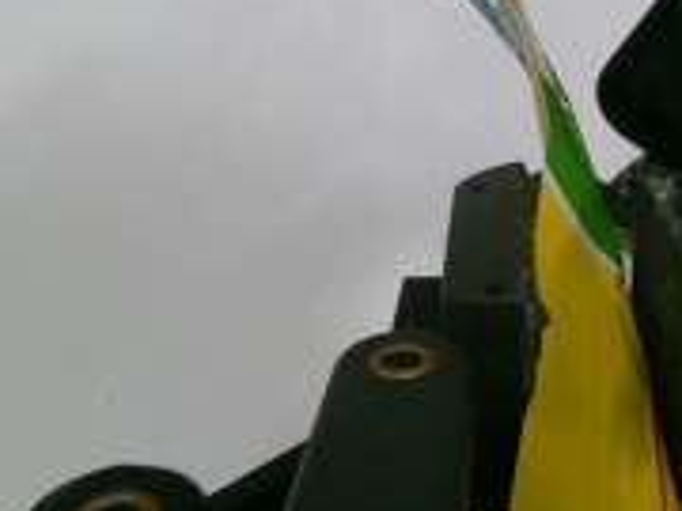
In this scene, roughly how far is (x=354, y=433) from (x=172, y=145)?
246mm

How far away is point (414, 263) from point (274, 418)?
72 millimetres

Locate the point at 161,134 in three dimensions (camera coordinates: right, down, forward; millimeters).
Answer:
(-61, -42, 300)

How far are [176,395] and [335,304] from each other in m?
0.06

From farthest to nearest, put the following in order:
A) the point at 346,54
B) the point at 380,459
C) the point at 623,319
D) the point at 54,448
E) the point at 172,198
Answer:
the point at 346,54 → the point at 172,198 → the point at 54,448 → the point at 623,319 → the point at 380,459

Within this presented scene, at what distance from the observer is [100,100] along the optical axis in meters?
0.30

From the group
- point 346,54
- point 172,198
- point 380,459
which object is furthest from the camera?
point 346,54

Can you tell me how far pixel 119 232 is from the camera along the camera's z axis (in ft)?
0.94

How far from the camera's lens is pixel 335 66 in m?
0.32

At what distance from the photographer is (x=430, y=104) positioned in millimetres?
318

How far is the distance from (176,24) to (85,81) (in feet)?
0.13

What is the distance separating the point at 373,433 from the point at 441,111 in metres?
0.26

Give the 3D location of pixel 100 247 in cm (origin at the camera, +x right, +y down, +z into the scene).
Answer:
(-7.6, -0.3, 28.5)

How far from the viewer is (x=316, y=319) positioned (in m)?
0.29

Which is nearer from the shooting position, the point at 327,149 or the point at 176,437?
the point at 176,437

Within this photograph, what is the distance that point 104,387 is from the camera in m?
0.27

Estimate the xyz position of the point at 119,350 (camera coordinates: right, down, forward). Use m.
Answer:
(-0.067, 0.029, 0.276)

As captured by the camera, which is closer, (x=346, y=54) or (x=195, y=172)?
(x=195, y=172)

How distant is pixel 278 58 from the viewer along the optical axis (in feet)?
1.03

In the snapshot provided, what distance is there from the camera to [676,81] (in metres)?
0.20

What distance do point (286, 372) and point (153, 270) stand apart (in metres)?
0.06

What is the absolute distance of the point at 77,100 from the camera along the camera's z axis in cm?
30.0
